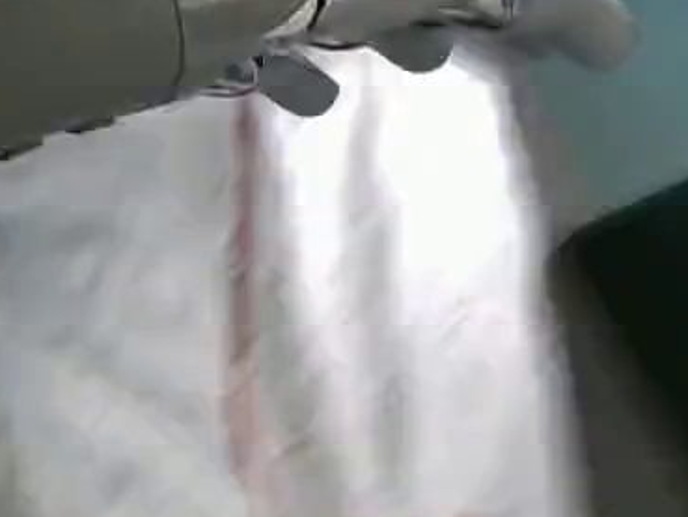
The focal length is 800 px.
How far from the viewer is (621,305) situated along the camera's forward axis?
12.30 inches

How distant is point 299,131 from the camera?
24.9 cm

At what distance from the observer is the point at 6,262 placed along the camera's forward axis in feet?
0.585

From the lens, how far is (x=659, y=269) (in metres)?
0.295

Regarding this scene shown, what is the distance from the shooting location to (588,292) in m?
0.317
